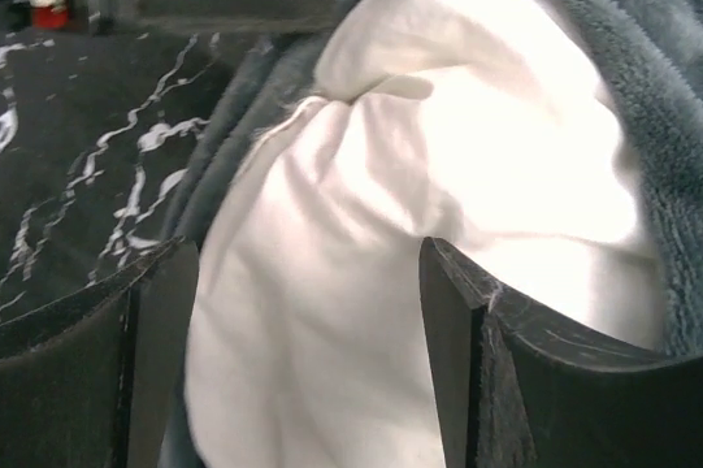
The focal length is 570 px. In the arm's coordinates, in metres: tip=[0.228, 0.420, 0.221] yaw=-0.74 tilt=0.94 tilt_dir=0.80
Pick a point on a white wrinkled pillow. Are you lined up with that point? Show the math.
White wrinkled pillow: at (393, 190)
Going straight down, the gripper lands at: (304, 248)
Error right in the image ≈ 0.023 m
Error up in the image ≈ 0.015 m
Image right, in the arm's axes = (cos(yaw), sin(yaw)) = (cos(-0.74), sin(-0.74)) = (0.738, -0.674)
Image up, in the arm's axes = (-sin(yaw), cos(yaw)) = (0.674, 0.738)
Move = error right × image right + error up × image up = 0.023 × (0.738, -0.674) + 0.015 × (0.674, 0.738) = (0.027, -0.004) m
Goal = tip + move = (0.228, 0.420) + (0.027, -0.004) = (0.255, 0.416) m
Distance to move = √(0.027² + (-0.004)²) = 0.027 m
Lined up (within 0.02 m)? 0.027 ≥ 0.02, so no
